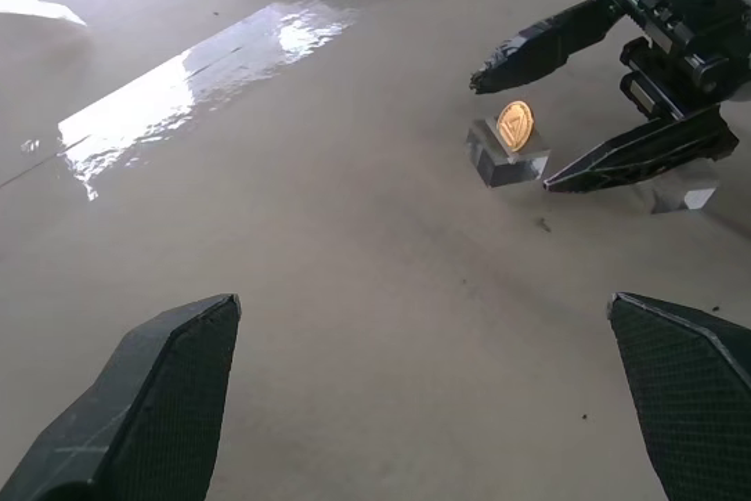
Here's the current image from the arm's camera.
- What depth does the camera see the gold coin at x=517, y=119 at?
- 250 millimetres
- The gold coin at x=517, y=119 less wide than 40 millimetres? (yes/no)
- yes
